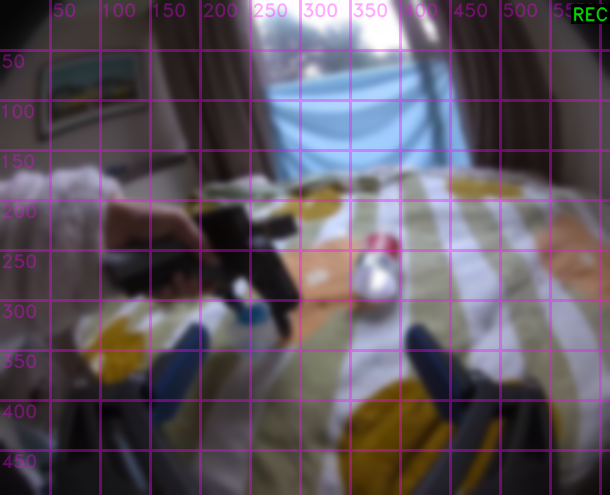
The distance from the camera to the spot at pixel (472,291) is 26.3 cm.
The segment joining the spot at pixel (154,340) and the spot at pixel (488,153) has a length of 132.9 cm.
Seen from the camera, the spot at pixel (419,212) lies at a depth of 50.1 cm.
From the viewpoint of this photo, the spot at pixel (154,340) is 32.1 cm away.
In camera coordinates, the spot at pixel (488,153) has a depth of 74.6 cm.
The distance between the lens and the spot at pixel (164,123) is 108.2 cm.
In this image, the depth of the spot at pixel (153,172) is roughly 104.3 cm.
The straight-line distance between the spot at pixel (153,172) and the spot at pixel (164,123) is 36.4 cm.
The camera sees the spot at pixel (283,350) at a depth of 27.5 cm.
